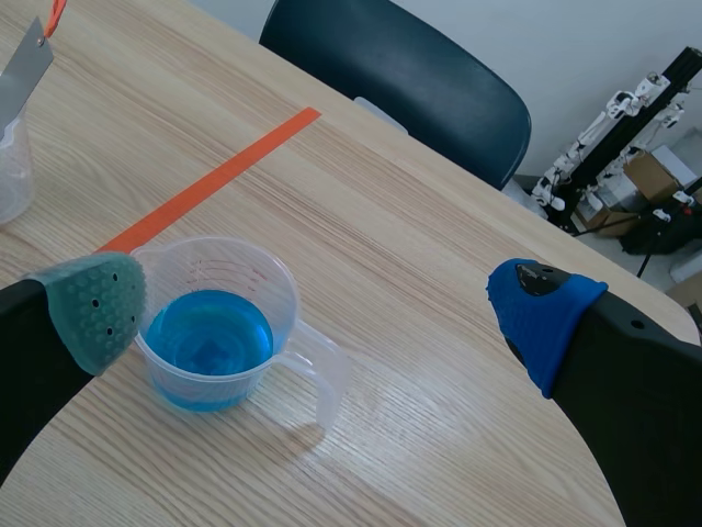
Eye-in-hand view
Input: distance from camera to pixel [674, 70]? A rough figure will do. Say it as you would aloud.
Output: One hundred thirty-nine centimetres
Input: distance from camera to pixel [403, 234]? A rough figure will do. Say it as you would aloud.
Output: Forty-four centimetres
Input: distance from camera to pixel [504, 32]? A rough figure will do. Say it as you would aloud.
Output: One hundred thirty-seven centimetres
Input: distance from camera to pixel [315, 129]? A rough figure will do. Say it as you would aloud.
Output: Forty-nine centimetres
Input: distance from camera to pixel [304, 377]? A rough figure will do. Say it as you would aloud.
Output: Thirty-one centimetres
